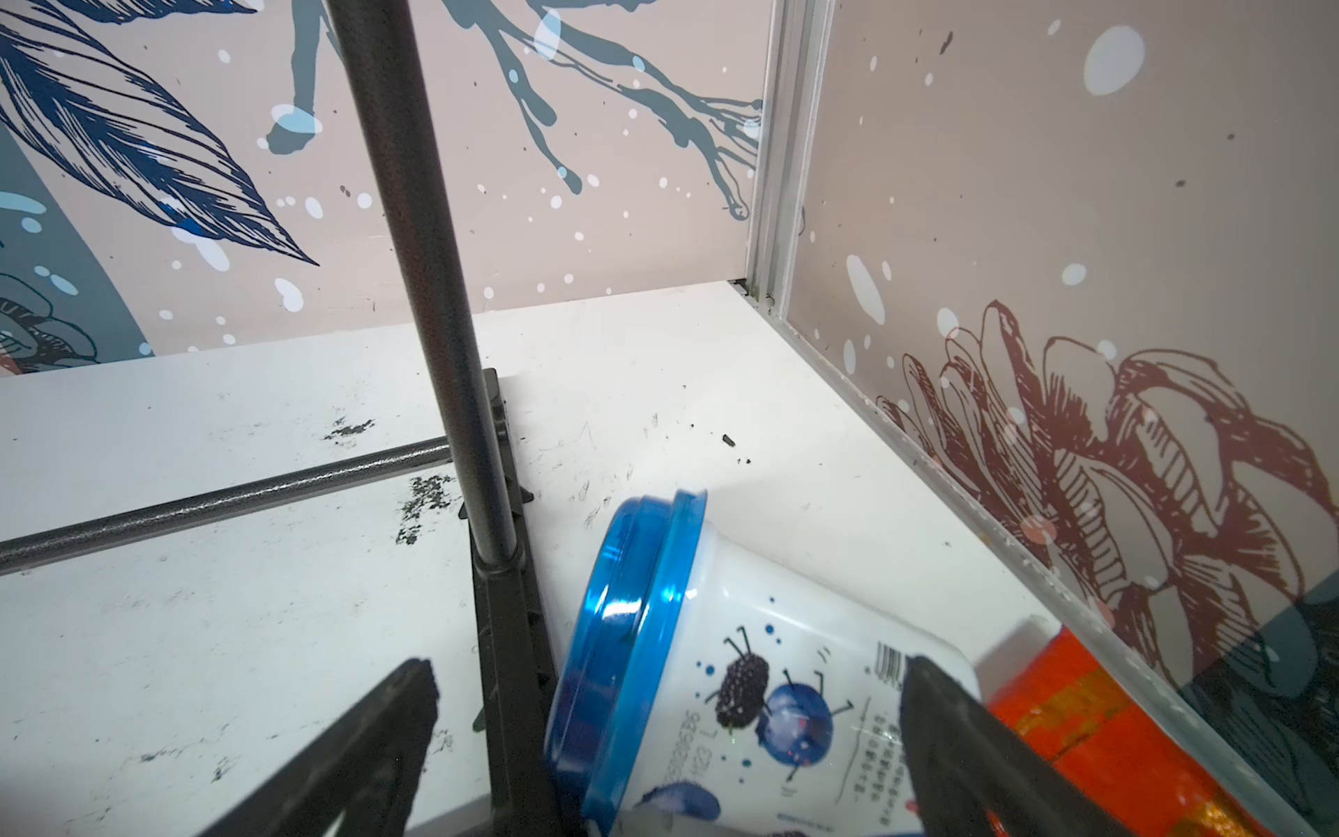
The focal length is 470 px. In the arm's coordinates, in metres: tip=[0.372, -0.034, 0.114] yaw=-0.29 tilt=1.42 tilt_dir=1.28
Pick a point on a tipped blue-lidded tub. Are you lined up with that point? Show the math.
Tipped blue-lidded tub: at (761, 653)
Spot straight below the gripper: (667, 774)
Error right in the picture: about 0.025 m
Error up in the picture: about 0.021 m
Picture right, in the arm's axes = (cos(yaw), sin(yaw)) = (cos(-0.29), sin(-0.29)) = (0.958, -0.286)
Picture up, in the arm's axes = (-sin(yaw), cos(yaw)) = (0.286, 0.958)
Move = error right * picture right + error up * picture up = 0.025 * (0.958, -0.286) + 0.021 * (0.286, 0.958) = (0.030, 0.013) m
New position = tip + move = (0.372, -0.034) + (0.030, 0.013) = (0.402, -0.021) m
Length of the move = sqrt(0.030^2 + 0.013^2) = 0.033 m
Lined up (within 0.02 m)? 0.033 >= 0.02, so no
